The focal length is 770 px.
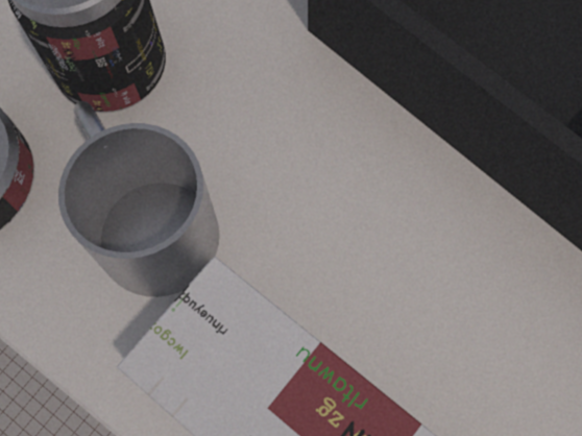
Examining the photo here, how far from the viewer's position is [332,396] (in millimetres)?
344

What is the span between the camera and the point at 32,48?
1.591 feet

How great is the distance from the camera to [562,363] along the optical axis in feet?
1.36

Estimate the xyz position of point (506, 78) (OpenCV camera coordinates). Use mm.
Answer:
(131, -85, 469)

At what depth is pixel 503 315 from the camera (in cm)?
42.5

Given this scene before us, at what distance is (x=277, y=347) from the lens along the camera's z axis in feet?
1.15

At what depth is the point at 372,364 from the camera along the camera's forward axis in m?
0.42

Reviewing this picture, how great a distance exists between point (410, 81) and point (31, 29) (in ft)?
0.68

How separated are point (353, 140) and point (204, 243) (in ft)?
0.38

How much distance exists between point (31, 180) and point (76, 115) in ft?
0.23

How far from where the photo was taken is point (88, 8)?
0.37m

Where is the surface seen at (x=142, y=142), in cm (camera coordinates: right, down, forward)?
(-7.6, -3.9, 39.6)

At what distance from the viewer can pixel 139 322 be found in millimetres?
426
